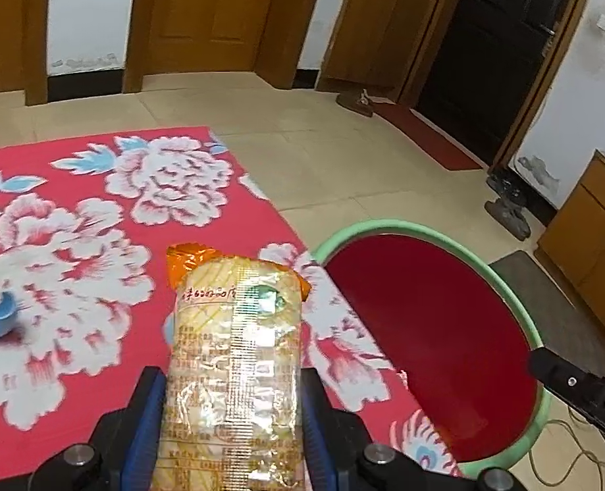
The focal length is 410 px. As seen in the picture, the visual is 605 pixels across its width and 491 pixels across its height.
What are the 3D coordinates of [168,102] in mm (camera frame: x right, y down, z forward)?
(-584, -658, 1679)

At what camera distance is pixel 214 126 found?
63.37 inches

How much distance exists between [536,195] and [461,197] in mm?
650

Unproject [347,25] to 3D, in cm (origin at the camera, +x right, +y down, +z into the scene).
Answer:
(30.8, -128.0, 211.4)

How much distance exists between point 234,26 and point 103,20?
84.1 centimetres

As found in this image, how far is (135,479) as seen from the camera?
2.76 inches

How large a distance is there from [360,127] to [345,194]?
0.750m

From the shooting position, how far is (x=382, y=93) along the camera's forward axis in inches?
105.03

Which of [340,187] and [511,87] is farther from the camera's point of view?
[511,87]

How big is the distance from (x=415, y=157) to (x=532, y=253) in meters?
0.772

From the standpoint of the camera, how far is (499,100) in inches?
88.75

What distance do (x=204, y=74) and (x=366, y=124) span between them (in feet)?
3.049

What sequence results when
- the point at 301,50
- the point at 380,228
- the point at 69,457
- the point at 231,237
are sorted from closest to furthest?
the point at 69,457 < the point at 231,237 < the point at 380,228 < the point at 301,50

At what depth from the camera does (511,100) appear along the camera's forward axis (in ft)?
7.156

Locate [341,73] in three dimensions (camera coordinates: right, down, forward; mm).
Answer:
(269, -1065, 2359)

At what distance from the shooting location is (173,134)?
0.381m

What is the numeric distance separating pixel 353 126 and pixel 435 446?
2.007 metres

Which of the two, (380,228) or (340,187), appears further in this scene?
(340,187)

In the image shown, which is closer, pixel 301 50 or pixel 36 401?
pixel 36 401

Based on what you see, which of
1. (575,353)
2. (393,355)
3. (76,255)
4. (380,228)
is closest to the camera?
(76,255)

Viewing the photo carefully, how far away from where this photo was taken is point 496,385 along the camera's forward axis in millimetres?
362

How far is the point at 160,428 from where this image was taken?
0.097 m

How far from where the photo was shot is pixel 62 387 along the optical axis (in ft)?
0.549
